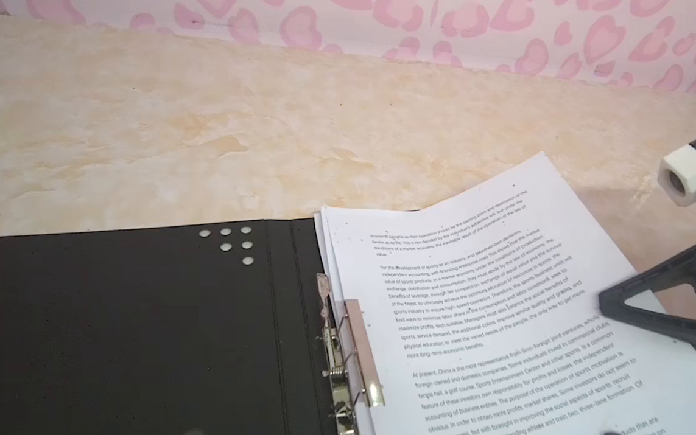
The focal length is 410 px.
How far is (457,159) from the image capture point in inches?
17.45

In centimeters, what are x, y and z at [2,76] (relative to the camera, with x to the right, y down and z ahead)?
(-33.2, -12.9, 44.5)

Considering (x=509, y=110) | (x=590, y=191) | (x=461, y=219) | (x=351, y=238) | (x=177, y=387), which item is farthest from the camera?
(x=509, y=110)

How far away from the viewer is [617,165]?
475 millimetres

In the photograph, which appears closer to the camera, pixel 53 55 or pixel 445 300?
pixel 445 300

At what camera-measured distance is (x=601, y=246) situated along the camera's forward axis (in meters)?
0.341

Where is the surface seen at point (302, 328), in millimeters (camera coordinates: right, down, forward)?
(-28, 69, 278)

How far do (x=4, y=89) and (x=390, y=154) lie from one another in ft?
1.217

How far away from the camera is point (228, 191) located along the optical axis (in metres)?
0.366

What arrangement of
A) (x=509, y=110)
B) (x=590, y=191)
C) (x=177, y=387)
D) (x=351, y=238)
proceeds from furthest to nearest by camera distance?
(x=509, y=110)
(x=590, y=191)
(x=351, y=238)
(x=177, y=387)

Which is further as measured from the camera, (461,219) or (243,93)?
(243,93)

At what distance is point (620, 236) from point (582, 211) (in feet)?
0.191

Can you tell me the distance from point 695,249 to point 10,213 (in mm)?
467

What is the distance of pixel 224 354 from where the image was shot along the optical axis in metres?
0.260

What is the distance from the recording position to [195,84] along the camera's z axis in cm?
47.9

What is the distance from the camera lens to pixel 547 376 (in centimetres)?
26.5

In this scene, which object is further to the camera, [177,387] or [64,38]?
[64,38]

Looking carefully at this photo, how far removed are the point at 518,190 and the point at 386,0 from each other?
1.120ft

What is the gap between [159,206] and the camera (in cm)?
34.5

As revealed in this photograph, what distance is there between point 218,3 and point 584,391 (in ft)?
1.927

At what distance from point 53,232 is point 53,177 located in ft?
0.199

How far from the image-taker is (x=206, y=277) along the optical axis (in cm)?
29.9

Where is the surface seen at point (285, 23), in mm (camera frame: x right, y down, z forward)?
(-83, -254, 589)
